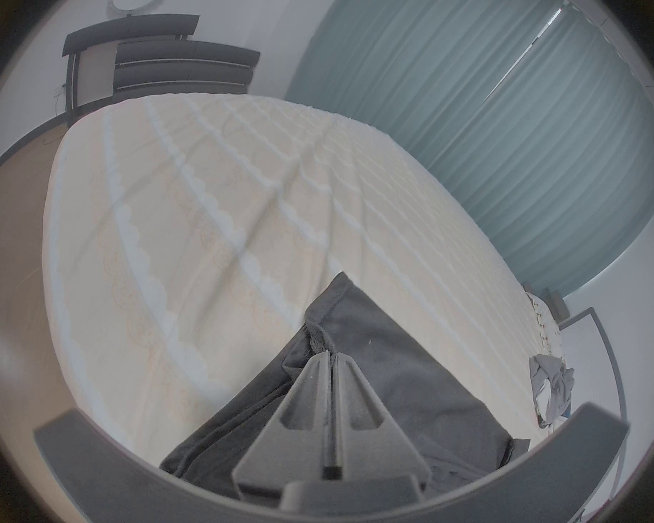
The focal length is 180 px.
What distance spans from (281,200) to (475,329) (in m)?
0.367

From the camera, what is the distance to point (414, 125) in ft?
3.702

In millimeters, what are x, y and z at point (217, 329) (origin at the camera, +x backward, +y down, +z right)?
(-108, 45, -73)

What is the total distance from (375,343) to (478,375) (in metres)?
0.218

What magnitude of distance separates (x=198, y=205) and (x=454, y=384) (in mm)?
323

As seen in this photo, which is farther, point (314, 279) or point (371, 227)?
point (371, 227)

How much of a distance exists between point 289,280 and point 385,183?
0.360 m

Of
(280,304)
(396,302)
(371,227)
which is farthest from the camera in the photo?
(371,227)

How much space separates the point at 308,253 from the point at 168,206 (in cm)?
13.9

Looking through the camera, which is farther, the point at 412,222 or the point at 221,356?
the point at 412,222

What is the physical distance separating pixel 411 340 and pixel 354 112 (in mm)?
1796

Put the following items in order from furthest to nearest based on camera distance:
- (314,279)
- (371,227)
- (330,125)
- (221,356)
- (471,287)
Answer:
(330,125)
(471,287)
(371,227)
(314,279)
(221,356)

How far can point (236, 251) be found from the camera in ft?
0.461

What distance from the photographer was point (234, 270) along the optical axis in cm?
13.5

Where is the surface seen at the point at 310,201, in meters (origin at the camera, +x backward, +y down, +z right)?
(-0.222, -0.073, -0.021)

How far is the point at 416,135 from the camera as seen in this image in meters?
1.158

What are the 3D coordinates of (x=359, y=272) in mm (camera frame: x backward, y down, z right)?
(-198, 12, 35)

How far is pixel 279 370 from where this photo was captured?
0.110 metres

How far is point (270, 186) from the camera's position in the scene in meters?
0.200

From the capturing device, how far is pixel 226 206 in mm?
162

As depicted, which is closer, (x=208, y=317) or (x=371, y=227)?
(x=208, y=317)

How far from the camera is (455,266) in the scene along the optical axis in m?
0.349

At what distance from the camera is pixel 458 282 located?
0.314 metres
